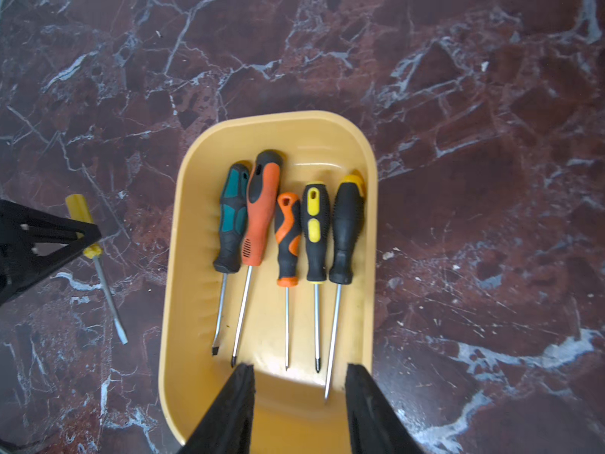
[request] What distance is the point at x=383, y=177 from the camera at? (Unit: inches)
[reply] It's roughly 9.1 in from the lens.
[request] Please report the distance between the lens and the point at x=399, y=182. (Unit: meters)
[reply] Its depth is about 0.228 m.
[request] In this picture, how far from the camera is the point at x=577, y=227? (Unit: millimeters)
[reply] That's 189 mm.
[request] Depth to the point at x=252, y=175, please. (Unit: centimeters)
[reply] Approximately 23.8 cm.
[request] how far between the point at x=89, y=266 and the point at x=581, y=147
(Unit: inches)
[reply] It's about 20.4 in.
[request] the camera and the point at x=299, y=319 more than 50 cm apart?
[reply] No.
